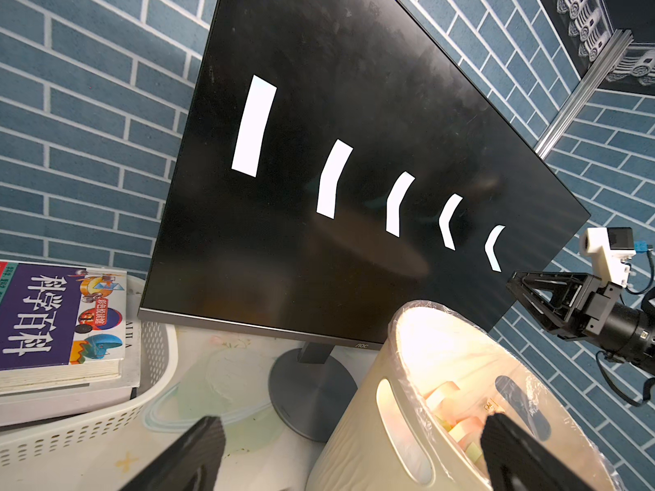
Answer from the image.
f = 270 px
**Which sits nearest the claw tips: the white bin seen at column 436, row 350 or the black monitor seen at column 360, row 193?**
The black monitor

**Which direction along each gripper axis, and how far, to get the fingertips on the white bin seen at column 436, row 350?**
Right by 5.0 inches, down by 8.2 inches, forward by 10.0 inches

